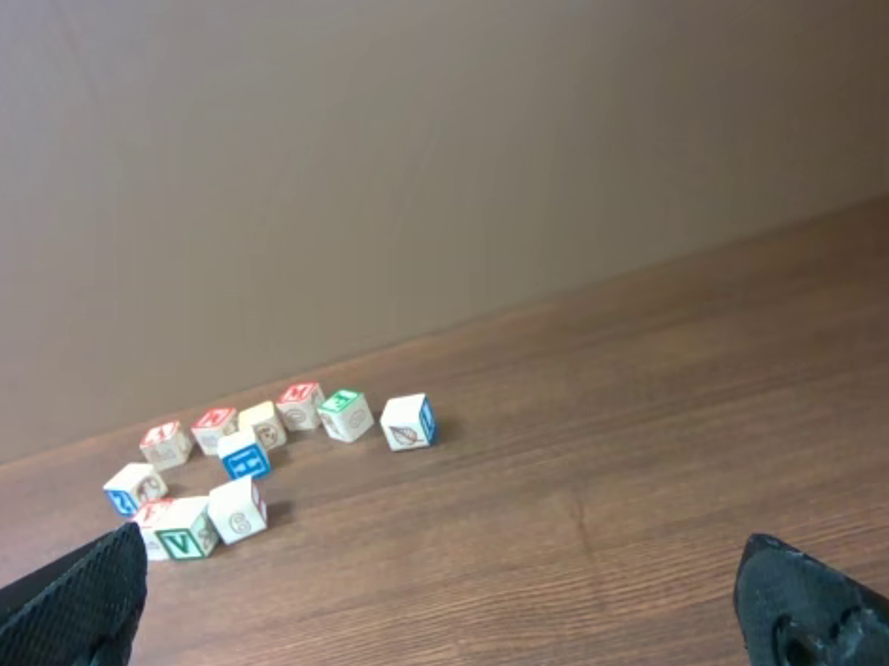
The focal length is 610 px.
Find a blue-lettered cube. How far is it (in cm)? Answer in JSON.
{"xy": [406, 417], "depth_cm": 44.9}
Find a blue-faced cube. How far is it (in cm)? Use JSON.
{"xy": [240, 449], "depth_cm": 48.2}
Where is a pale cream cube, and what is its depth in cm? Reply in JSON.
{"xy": [234, 502], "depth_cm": 41.3}
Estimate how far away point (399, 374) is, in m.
0.578
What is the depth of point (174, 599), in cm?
38.7
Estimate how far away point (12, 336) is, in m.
0.611
